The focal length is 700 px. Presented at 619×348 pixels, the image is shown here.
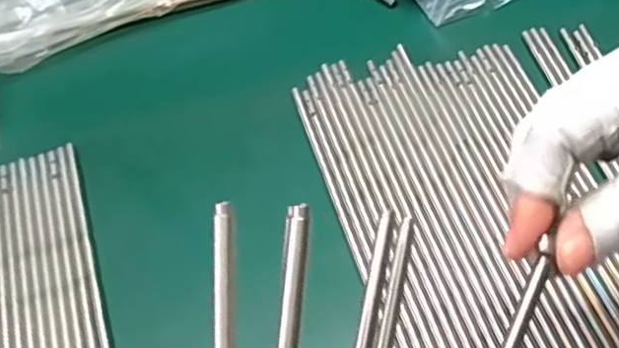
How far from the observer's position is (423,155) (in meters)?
0.426

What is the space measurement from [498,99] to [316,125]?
0.118 m

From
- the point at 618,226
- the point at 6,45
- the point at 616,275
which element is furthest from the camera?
the point at 6,45

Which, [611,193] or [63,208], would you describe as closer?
[611,193]

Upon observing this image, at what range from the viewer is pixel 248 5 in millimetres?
521

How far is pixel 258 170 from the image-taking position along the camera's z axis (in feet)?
1.495

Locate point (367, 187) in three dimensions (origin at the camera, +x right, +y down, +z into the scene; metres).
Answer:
(0.035, 0.008, 0.422)

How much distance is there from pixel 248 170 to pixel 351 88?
0.086 m

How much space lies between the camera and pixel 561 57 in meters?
0.452

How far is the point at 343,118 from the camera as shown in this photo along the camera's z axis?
1.480 feet

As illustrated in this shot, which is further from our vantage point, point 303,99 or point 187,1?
point 187,1

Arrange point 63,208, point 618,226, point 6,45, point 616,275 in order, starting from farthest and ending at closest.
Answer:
point 6,45
point 63,208
point 616,275
point 618,226

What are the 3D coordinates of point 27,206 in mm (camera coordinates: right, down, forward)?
(-169, 19, 446)

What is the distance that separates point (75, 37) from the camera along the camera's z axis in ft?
1.693

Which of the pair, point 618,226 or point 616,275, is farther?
point 616,275

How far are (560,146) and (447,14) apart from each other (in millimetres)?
282

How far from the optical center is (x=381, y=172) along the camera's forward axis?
42.6 cm

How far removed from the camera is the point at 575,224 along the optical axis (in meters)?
0.219

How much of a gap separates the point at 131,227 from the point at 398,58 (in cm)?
20.2

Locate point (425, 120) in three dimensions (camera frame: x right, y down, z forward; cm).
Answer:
(7.4, -3.4, 43.9)

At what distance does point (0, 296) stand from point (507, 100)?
0.320 meters

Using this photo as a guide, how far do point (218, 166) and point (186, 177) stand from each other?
0.021 metres

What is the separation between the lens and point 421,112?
0.443 m
